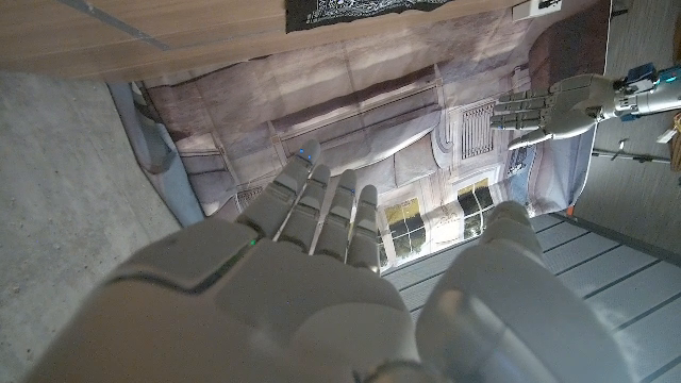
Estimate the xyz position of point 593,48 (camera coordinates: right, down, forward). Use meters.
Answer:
(1.005, -0.567, 0.959)

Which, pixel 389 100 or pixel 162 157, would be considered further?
pixel 389 100

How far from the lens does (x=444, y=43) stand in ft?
2.75

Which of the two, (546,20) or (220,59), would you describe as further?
(546,20)

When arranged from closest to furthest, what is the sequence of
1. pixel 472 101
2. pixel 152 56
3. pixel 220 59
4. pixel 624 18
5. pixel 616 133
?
pixel 152 56 < pixel 220 59 < pixel 472 101 < pixel 624 18 < pixel 616 133

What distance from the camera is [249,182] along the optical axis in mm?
835

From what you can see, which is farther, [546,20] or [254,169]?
[546,20]

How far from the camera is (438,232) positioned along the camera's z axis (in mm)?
1058

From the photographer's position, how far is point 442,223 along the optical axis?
1037 millimetres

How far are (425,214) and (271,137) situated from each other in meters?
0.68

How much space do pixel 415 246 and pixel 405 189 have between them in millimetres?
245

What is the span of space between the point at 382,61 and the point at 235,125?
528 millimetres

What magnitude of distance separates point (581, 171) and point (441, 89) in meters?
0.89

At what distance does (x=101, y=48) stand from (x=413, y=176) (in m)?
0.91

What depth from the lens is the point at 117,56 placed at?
42.5 cm

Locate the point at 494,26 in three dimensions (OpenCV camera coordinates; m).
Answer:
(0.550, -0.592, 0.872)

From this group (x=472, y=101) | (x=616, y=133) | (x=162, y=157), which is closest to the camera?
(x=162, y=157)

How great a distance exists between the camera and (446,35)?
834 mm

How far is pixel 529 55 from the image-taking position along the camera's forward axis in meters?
0.95

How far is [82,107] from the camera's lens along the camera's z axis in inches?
20.38

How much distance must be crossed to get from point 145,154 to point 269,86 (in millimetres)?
397

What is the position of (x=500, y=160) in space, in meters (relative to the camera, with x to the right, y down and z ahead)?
(0.682, -0.161, 1.038)

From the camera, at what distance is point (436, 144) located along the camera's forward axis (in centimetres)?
94.0
